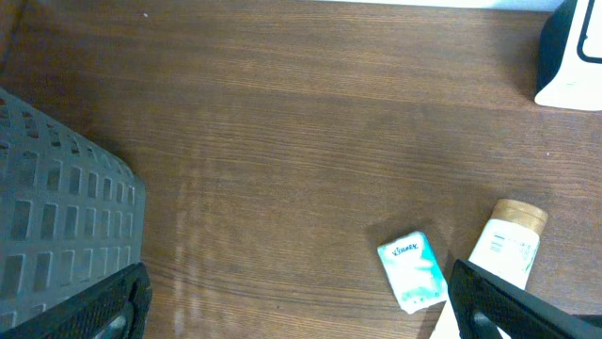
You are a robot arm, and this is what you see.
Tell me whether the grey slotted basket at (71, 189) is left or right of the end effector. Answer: left
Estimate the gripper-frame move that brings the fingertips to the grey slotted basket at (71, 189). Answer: left by 7.7 inches, down by 2.2 inches, forward by 6.1 inches
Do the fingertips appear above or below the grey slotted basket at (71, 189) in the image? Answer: below
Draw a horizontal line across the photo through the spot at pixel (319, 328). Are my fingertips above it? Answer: yes
